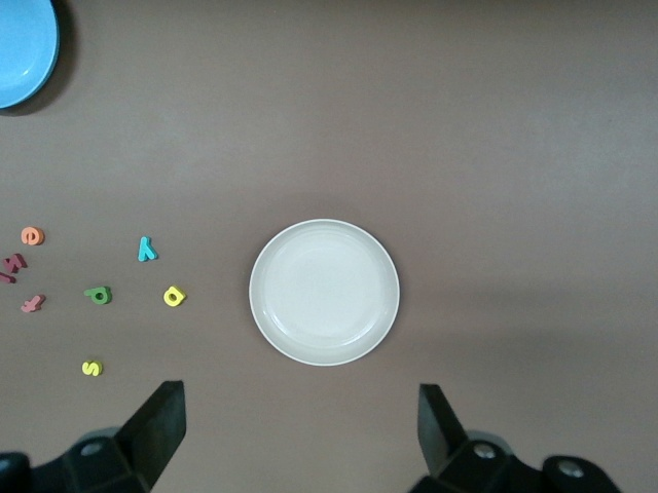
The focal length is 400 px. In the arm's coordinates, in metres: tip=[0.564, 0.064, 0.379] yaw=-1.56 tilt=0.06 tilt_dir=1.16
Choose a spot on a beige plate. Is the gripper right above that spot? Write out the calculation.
Beige plate: at (324, 291)
Where the gripper would land: (335, 266)
Error right in the image ≈ -0.014 m
Error up in the image ≈ -0.035 m
Image right, in the arm's axes = (cos(yaw), sin(yaw)) = (cos(-1.56), sin(-1.56)) = (0.011, -1.000)
Image up, in the arm's axes = (-sin(yaw), cos(yaw)) = (1.000, 0.011)
Move = error right × image right + error up × image up = -0.014 × (0.011, -1.000) + (-0.035) × (1.000, 0.011) = (-0.035, 0.014) m
Goal = tip + move = (0.564, 0.064) + (-0.035, 0.014) = (0.529, 0.078) m
Length of the move = √((-0.035)² + 0.014²) = 0.038 m
Lined up (within 0.02 m)? 0.038 ≥ 0.02, so no
